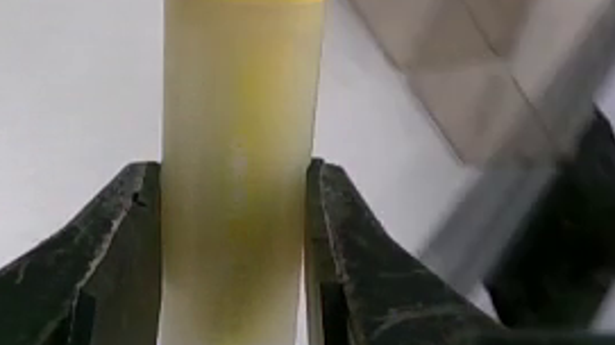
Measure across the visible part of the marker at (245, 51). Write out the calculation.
Real size ≈ 2.3 cm
Edge pixels: (164, 49), (318, 53)
Size in pixels = √((318 - 164)² + (53 - 49)²) = 154 px
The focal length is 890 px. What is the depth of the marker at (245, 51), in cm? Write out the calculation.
Depth = focal length · real size / size in pixels = 890 · 2.3 / 154 = 13.3 cm
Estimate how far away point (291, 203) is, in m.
0.14
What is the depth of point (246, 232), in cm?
13.9
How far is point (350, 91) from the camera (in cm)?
44.9
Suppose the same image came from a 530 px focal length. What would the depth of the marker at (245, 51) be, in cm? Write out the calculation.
Depth = focal length · real size / size in pixels = 530 · 2.3 / 154 = 7.9 cm
